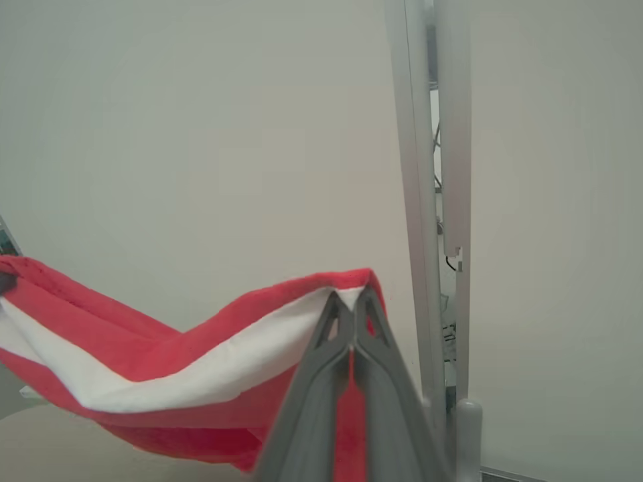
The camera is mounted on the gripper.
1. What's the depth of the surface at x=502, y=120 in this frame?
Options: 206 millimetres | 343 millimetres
343 millimetres
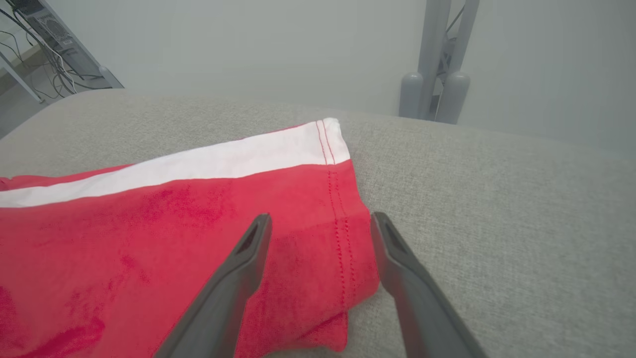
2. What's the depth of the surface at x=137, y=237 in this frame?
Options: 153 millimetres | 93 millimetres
153 millimetres
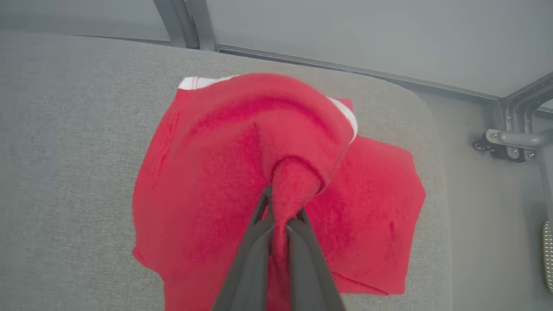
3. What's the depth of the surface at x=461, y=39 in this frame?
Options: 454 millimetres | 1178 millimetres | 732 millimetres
454 millimetres
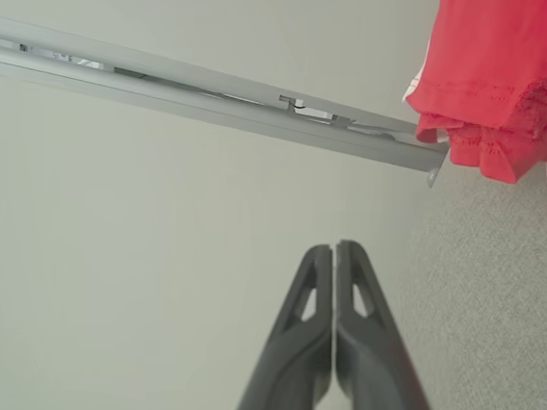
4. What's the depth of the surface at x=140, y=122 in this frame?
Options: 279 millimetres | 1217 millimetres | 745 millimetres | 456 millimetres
745 millimetres
